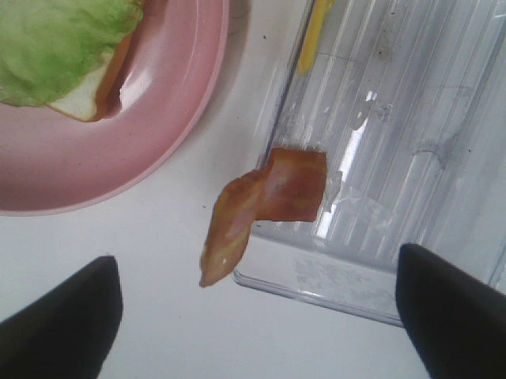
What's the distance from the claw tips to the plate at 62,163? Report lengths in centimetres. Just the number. 14.8
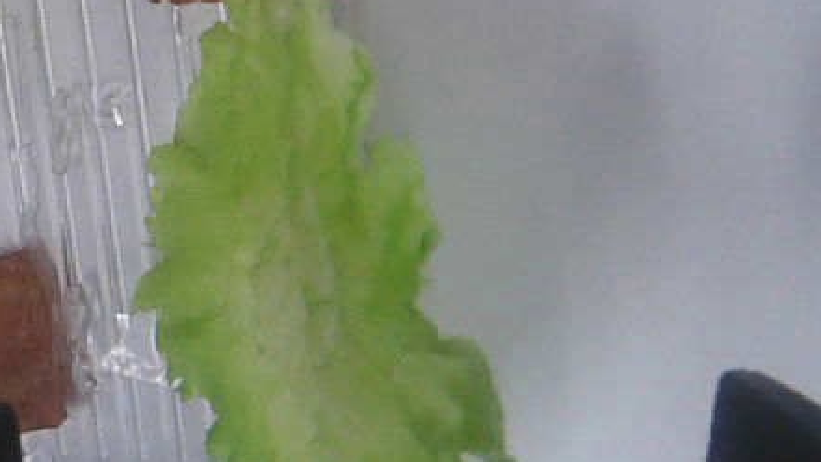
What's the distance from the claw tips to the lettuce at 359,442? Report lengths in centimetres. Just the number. 1.8
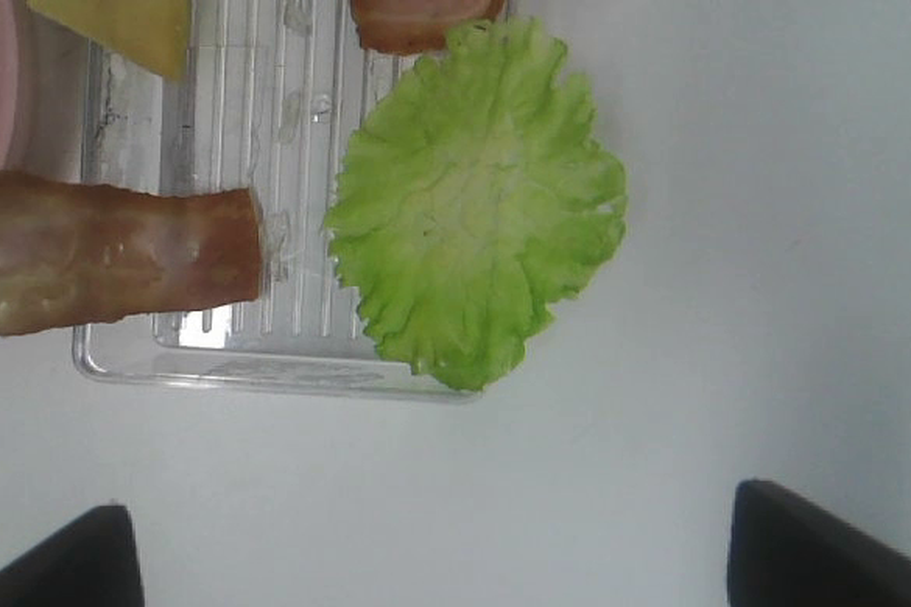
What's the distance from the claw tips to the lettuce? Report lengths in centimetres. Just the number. 14.7
